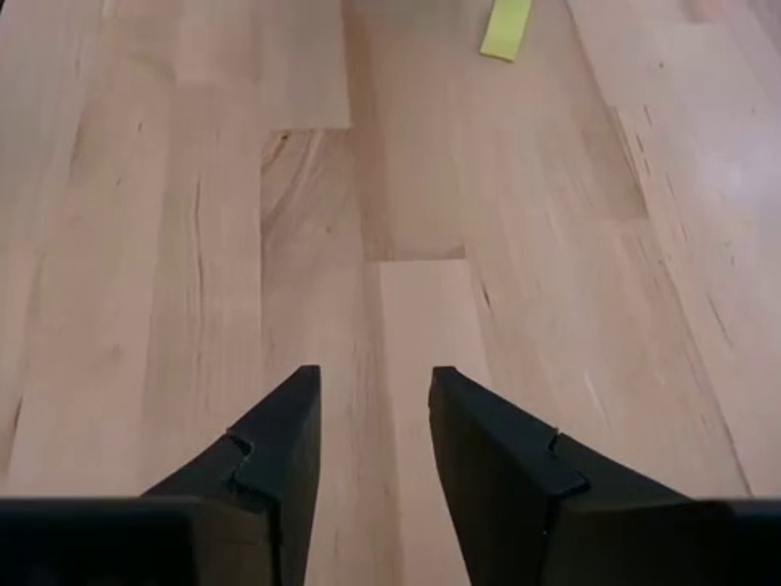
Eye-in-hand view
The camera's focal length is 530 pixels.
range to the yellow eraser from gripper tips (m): 0.269
